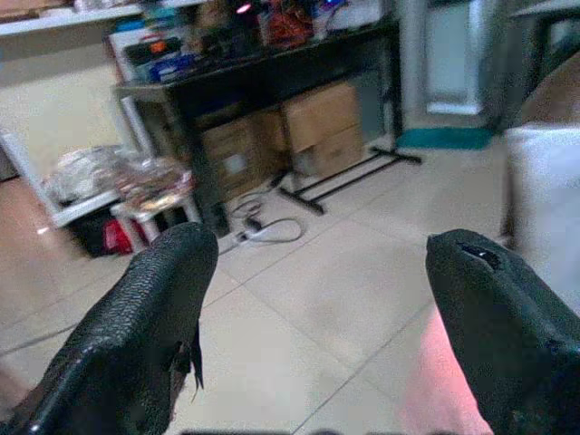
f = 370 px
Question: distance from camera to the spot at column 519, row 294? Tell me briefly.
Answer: From the viewpoint of this photo, the spot at column 519, row 294 is 6.7cm away.

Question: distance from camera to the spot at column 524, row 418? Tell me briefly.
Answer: From the viewpoint of this photo, the spot at column 524, row 418 is 6.3cm away.

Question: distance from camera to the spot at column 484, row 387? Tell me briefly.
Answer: From the viewpoint of this photo, the spot at column 484, row 387 is 7.4cm away.

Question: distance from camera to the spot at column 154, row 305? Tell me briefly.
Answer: From the viewpoint of this photo, the spot at column 154, row 305 is 6.4cm away.

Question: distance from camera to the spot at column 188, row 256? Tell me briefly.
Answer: From the viewpoint of this photo, the spot at column 188, row 256 is 7.9cm away.

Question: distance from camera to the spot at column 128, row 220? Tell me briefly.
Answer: From the viewpoint of this photo, the spot at column 128, row 220 is 153.6cm away.

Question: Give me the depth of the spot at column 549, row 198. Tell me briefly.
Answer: The distance from the camera to the spot at column 549, row 198 is 39.3cm.

